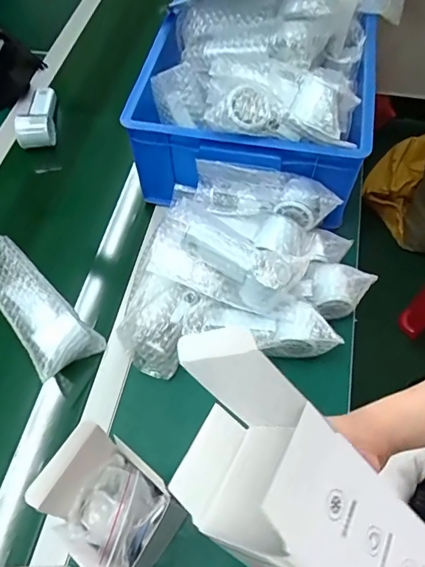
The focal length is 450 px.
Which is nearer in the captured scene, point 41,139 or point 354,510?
point 354,510

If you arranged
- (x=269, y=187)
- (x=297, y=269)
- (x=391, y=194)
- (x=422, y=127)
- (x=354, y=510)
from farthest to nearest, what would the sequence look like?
(x=422, y=127) > (x=391, y=194) > (x=269, y=187) > (x=297, y=269) > (x=354, y=510)

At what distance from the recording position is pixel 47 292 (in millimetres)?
607

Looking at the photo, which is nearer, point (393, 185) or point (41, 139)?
point (41, 139)

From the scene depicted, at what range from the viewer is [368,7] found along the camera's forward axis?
0.740m

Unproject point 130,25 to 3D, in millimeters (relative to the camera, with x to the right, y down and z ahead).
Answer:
(-246, -771, 1374)

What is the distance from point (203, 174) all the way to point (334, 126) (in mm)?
188

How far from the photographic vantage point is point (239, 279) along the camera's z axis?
57.9 centimetres

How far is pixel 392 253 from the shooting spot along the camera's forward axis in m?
1.622

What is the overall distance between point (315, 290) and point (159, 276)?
0.210 metres

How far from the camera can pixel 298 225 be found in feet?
2.037

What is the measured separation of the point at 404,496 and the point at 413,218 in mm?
1249

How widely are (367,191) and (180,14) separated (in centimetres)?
107.8

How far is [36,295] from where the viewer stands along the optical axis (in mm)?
605

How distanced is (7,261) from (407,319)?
4.057ft

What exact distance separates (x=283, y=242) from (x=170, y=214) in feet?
0.511

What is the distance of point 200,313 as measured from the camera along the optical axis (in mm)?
568

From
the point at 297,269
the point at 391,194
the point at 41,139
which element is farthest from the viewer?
the point at 391,194

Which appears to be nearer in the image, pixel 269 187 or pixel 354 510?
pixel 354 510

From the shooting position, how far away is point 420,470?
1.536 feet

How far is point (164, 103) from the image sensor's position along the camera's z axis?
68.7 cm

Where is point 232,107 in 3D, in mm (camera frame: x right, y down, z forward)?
(26, -227, 586)

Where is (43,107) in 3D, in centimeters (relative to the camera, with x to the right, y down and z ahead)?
(-31.6, -32.8, 85.4)
